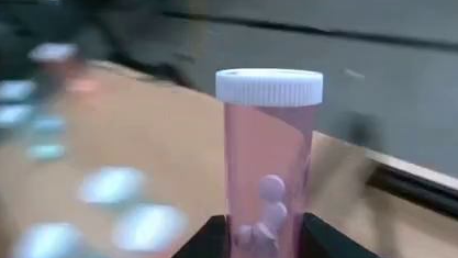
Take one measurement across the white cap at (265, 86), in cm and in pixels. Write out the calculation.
Physical size ≈ 2.6 cm
Edges: (216, 85), (322, 89)
Size in the image = sqrt((322 - 216)^2 + (89 - 85)^2) = 106 px
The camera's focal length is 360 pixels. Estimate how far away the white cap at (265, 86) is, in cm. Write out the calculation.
Depth = focal length * physical size / size in the image = 360 * 2.6 / 106 = 8.8 cm
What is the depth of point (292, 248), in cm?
10.2
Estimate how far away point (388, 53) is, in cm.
179.2
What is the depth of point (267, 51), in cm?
215.7
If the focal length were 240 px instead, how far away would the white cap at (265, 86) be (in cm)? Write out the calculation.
Depth = focal length * physical size / size in the image = 240 * 2.6 / 106 = 5.9 cm
